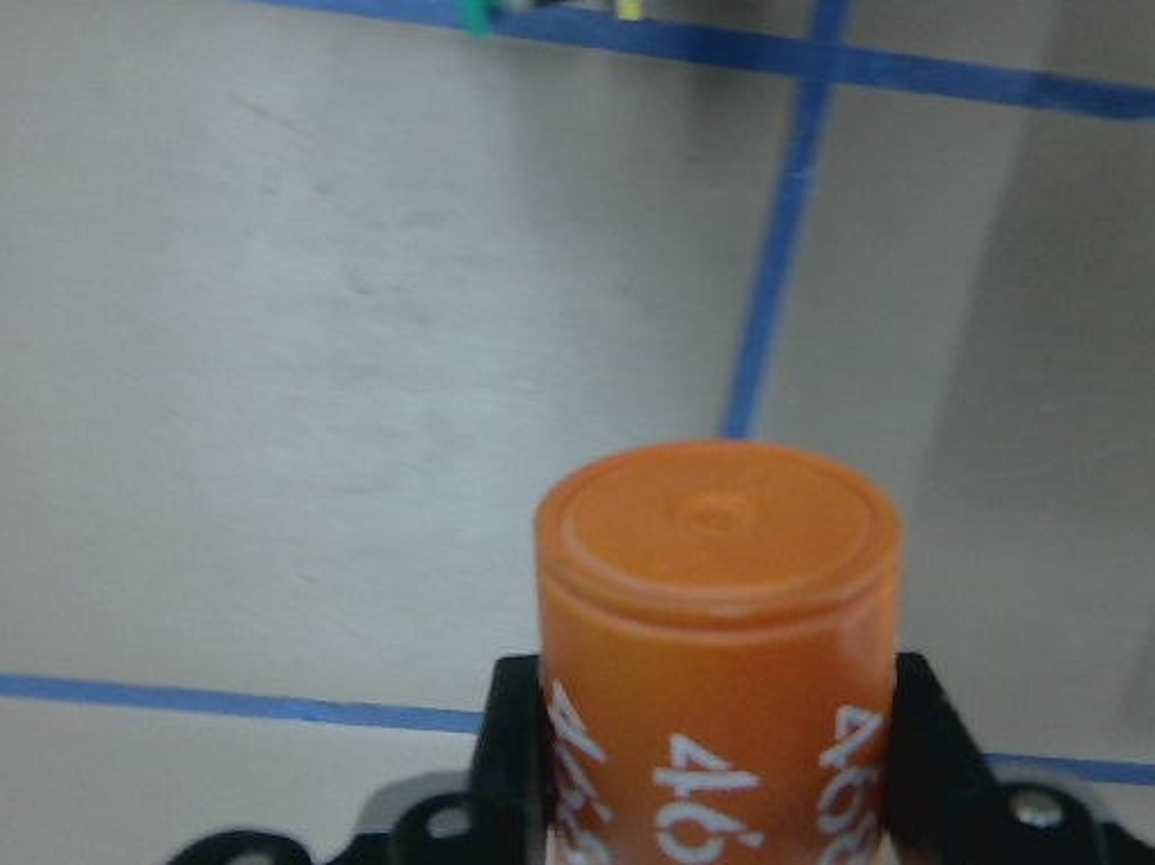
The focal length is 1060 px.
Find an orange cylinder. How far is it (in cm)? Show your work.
Location: (717, 576)
Endpoints: (544, 659), (893, 659)
Apparent size = 893 − 544 = 349 px
True size ≈ 4.3 cm
Distance = focal length × true size / apparent size = 1060 × 4.3 / 349 = 13.1 cm
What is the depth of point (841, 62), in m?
0.296
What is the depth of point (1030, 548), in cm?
35.5
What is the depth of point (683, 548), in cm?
12.6
